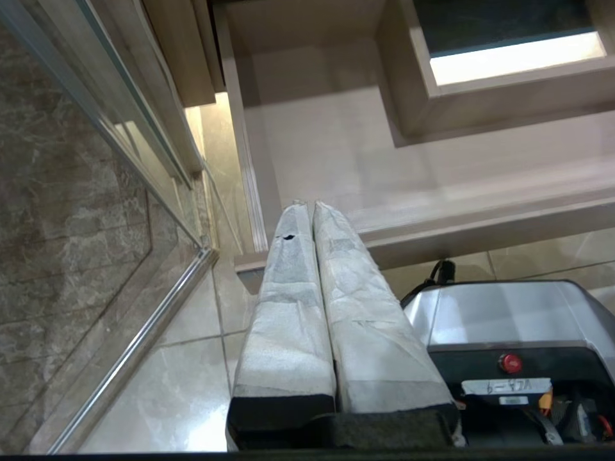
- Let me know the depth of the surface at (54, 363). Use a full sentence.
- From where the picture was taken, the surface at (54, 363) is about 72.3 cm away.
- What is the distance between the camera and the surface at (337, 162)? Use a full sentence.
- In this image, the depth of the surface at (337, 162) is roughly 64.4 cm.
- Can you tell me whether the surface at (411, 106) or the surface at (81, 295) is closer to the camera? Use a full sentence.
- Comparing the surface at (411, 106) with the surface at (81, 295), the nearer to the camera is the surface at (411, 106).
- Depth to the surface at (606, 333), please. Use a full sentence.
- From the viewpoint of this photo, the surface at (606, 333) is 63.7 cm away.
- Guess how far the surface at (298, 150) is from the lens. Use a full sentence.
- The estimated depth of the surface at (298, 150) from the camera is 64.3 cm.
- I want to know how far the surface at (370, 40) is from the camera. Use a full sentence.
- Looking through the camera, the surface at (370, 40) is about 70.4 cm away.
